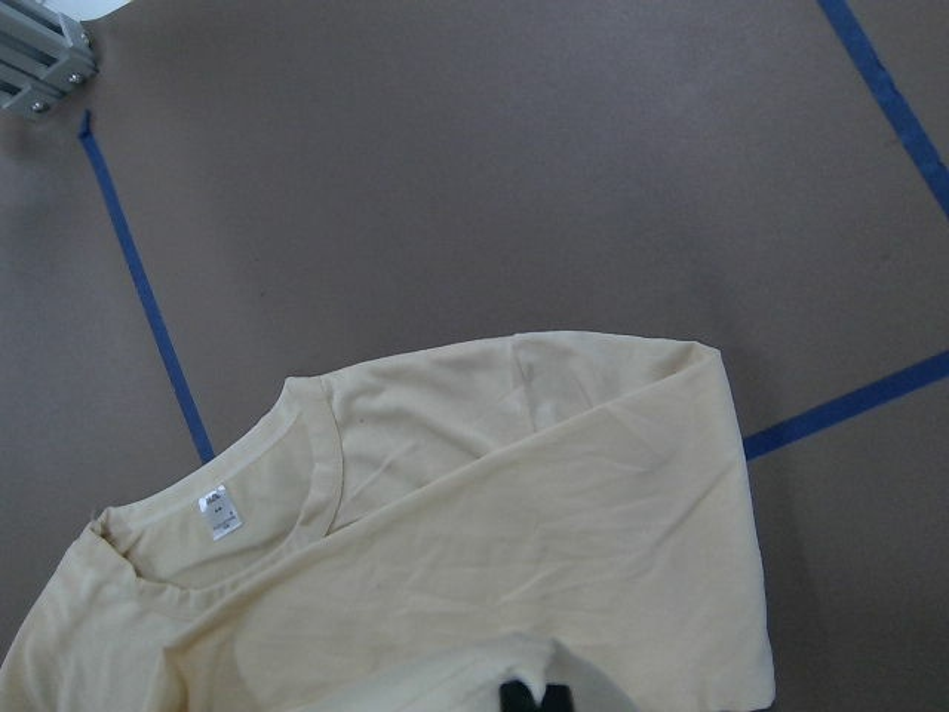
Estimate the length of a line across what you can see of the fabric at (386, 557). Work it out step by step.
Physical size ≈ 16.2 cm
Endpoints: (386, 358), (386, 668)
Size in pixels = 668 - 358 = 310 px
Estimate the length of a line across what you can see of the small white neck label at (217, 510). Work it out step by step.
Physical size ≈ 2.6 cm
Endpoints: (209, 493), (229, 533)
Size in pixels = √((229 - 209)² + (533 - 493)²) = 45 px
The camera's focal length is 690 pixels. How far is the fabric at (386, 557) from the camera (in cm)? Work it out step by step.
Distance = focal length · physical size / size in pixels = 690 · 16.2 / 310 = 36.1 cm
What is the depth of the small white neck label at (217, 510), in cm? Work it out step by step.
Distance = focal length · physical size / size in pixels = 690 · 2.6 / 45 = 39.9 cm
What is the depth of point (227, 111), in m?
0.41
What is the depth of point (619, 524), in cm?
32.0
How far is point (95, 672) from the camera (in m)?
0.42
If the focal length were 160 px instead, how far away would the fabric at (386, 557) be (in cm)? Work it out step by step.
Distance = focal length · physical size / size in pixels = 160 · 16.2 / 310 = 8.4 cm
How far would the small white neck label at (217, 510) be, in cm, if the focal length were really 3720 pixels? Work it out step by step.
Distance = focal length · physical size / size in pixels = 3720 · 2.6 / 45 = 214.9 cm
